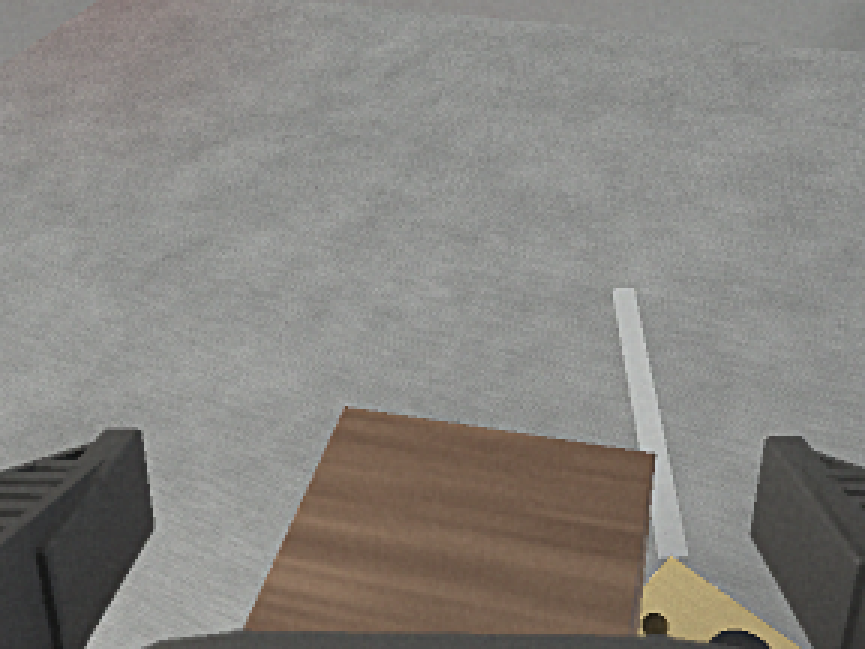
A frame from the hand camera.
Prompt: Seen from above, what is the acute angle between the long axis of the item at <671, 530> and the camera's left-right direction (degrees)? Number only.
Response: 88

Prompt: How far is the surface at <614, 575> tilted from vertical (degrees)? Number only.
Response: 90

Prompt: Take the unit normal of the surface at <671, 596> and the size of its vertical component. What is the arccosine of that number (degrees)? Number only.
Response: 0

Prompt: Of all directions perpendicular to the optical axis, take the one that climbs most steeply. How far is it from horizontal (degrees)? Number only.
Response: 45

